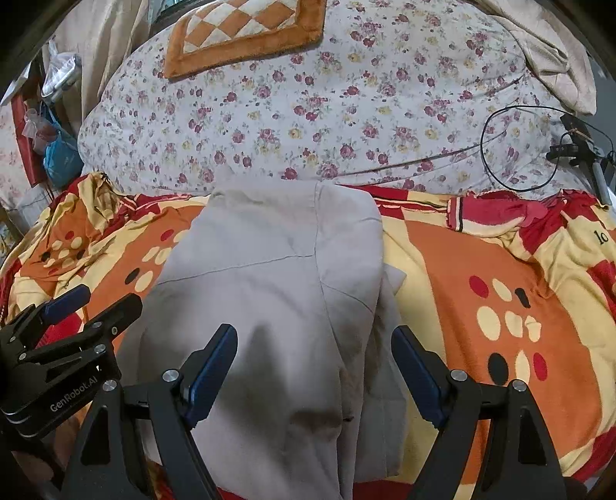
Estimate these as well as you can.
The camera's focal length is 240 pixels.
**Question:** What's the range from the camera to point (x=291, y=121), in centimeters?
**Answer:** 39 centimeters

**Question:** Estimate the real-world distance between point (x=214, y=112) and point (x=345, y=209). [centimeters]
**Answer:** 43 centimeters

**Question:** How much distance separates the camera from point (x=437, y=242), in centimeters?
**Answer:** 29 centimeters

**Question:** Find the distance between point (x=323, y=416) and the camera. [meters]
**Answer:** 0.10 meters

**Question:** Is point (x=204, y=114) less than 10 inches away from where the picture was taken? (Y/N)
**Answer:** N

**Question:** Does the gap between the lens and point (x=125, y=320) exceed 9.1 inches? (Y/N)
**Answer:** N

